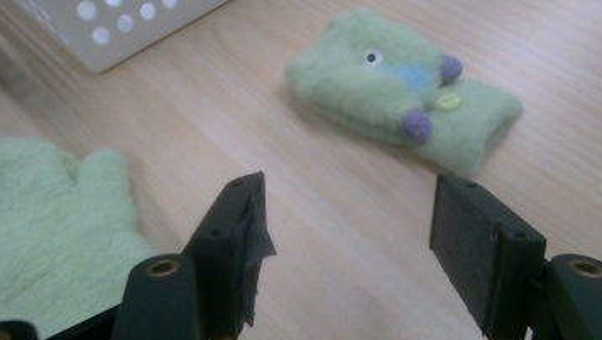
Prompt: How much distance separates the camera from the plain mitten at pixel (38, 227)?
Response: 14.6 cm

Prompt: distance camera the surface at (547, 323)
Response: 6.4 cm

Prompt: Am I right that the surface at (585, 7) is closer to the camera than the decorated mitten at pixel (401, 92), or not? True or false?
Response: false

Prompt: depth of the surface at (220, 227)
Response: 7.4 cm

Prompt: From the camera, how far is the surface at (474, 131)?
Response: 17.2 cm

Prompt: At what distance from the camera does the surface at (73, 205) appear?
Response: 15.4 cm

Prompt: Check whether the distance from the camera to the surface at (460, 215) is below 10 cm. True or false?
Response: true

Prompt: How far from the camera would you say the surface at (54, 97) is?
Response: 21.4 cm

